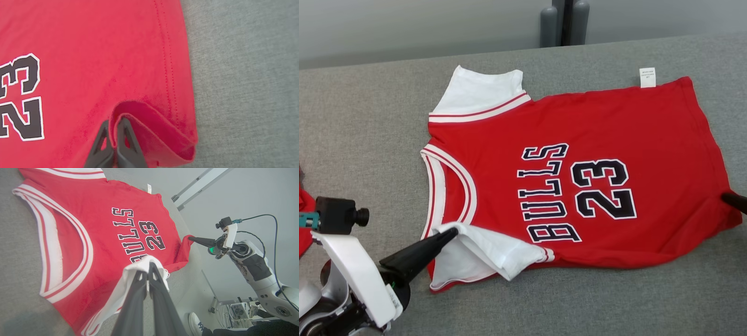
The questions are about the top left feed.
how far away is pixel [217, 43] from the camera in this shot 0.136 m
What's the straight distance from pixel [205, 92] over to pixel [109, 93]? 0.069 m
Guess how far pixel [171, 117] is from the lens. 0.129 m
